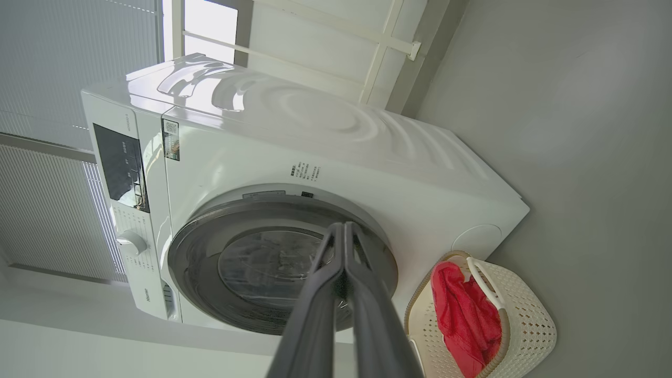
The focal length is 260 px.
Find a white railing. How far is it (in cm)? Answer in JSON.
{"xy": [381, 37], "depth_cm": 104.7}
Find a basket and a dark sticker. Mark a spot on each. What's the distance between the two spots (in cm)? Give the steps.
Basket: pixel (528, 327), depth ≈ 36.7 cm
Dark sticker: pixel (171, 126), depth ≈ 38.6 cm
Difference in the image plane ≈ 61.0 cm
Depth difference = 38.6 - 36.7 = 1.9 cm
Straight-line distance = √(difference in the image plane² + depth difference²) = √(61.0² + 1.9²) = 61.0 cm
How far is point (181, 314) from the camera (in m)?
0.653
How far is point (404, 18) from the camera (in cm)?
107.9
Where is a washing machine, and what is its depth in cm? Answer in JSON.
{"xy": [245, 160], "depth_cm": 41.8}
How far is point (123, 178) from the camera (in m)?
0.446
